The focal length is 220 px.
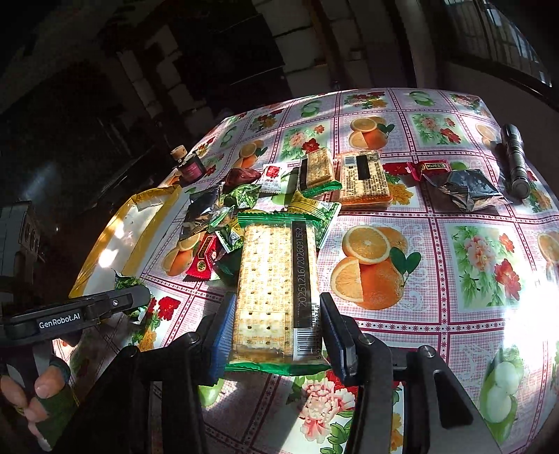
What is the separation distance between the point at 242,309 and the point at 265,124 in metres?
0.470

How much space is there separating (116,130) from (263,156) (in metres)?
3.602

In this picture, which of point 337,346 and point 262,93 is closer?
point 337,346

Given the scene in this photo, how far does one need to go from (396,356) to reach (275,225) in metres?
0.107

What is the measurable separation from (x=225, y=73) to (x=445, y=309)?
273.6cm

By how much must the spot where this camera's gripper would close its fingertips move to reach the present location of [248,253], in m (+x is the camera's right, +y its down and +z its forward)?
(-0.018, -0.029, 0.002)

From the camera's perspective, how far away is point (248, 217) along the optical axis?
0.151 m

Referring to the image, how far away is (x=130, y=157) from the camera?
2.746 metres

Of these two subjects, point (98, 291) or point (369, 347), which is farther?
point (98, 291)

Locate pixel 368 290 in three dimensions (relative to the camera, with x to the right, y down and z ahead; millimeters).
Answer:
(77, 41, 163)

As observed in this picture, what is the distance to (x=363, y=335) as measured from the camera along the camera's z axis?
7.8 cm

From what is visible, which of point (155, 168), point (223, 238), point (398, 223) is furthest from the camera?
point (155, 168)

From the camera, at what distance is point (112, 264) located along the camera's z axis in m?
0.354

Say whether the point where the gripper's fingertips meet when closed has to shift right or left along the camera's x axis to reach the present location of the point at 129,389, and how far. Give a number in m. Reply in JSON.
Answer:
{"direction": "left", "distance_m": 0.049}

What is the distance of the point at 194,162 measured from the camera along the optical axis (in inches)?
17.35

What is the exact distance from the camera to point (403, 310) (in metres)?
0.140

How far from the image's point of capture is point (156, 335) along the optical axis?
0.203 meters

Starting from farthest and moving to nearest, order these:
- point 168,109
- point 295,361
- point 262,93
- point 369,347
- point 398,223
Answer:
point 168,109 > point 262,93 > point 398,223 > point 295,361 > point 369,347

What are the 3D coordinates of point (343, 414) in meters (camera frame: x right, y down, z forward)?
(0.046, 0.118, 0.105)

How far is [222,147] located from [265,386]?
1.781 ft

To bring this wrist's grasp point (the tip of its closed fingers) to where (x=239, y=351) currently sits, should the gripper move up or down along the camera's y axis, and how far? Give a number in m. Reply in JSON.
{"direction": "down", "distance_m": 0.018}

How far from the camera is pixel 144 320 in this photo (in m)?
0.227

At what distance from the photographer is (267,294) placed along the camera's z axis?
0.112m

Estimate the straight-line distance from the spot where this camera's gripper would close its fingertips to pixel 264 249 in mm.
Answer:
33

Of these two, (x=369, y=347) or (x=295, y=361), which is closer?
(x=369, y=347)

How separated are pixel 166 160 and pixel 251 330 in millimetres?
1791

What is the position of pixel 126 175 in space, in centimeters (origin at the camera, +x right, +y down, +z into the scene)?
(-127.7, -56.6, 145.3)
